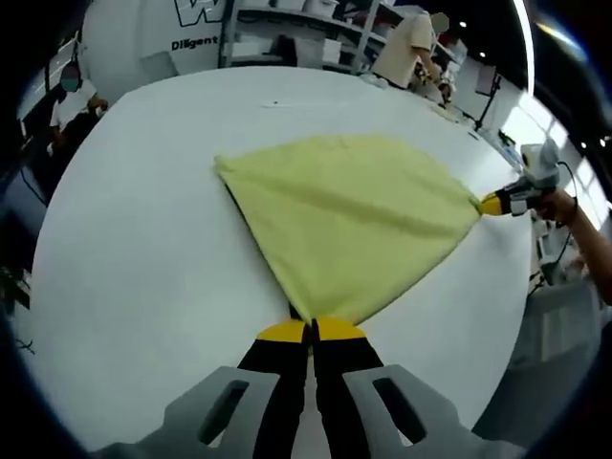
Query: Looking at this photo, is the pale yellow garment at x=349, y=215 farther from the camera than the point at x=357, y=281?
Result: Yes.
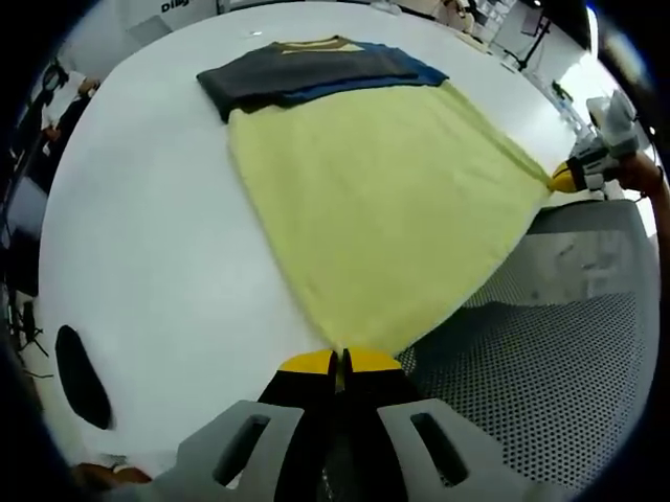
Query: Looking at this photo, is the point at x=163, y=319 farther from the camera than the point at x=204, y=188?
Result: No.
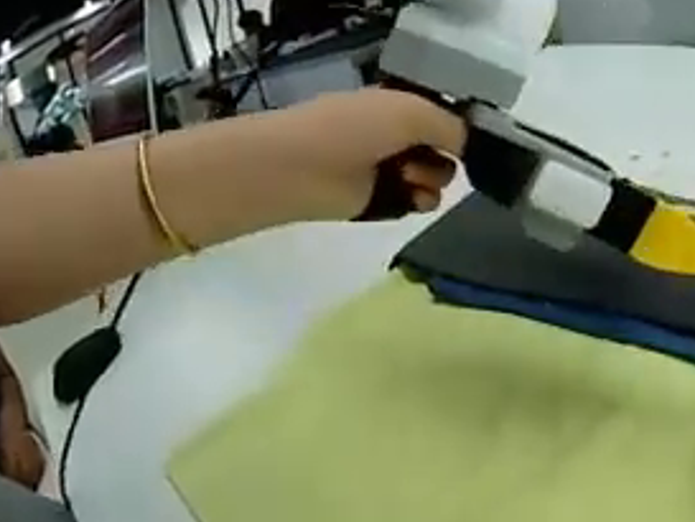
Query: Looking at this photo, is the point at x=151, y=375 farther from the camera than the braceleted forearm at x=166, y=204?
Result: Yes.
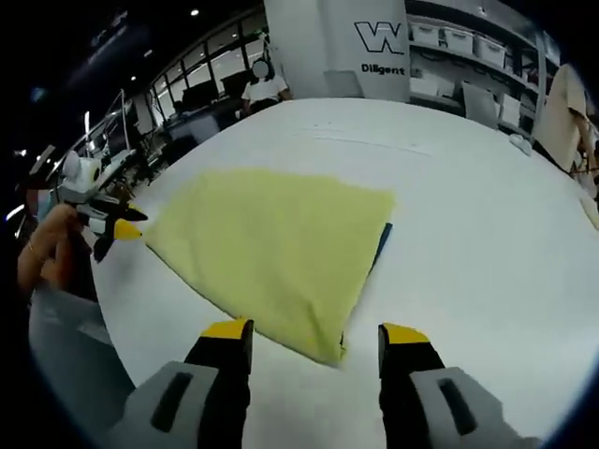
Query: Looking at this photo, is the point at x=231, y=334 farther from the camera than the dark template at x=382, y=245?
Result: No.
